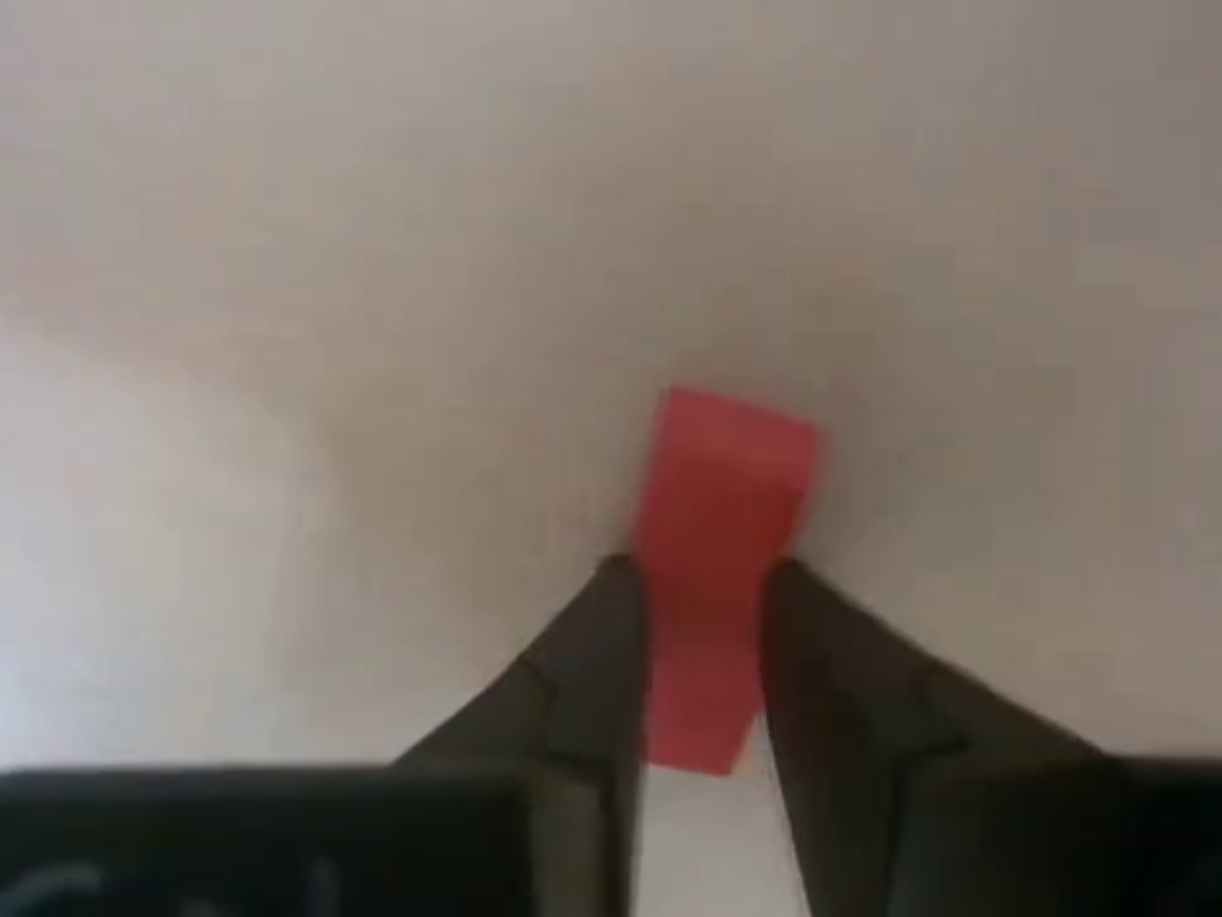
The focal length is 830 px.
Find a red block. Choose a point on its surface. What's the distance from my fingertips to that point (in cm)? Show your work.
Where the fingertips would meet: pixel (703, 595), depth ≈ 10.9 cm
Red block: pixel (734, 454), depth ≈ 9.8 cm
Forward = object depth - fingertip depth = 9.8 - 10.9 = -1.1 cm
Right of the fingertips ≈ 0.3 cm
Down from the fingertips ≈ -1.9 cm
Distance = sqrt(forward^2 + right^2 + down^2) = sqrt((-1.1)^2 + 0.3^2 + (-1.9)^2) = 2.2 cm
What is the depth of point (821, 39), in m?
0.095
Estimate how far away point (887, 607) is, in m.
0.115
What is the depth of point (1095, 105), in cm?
9.6
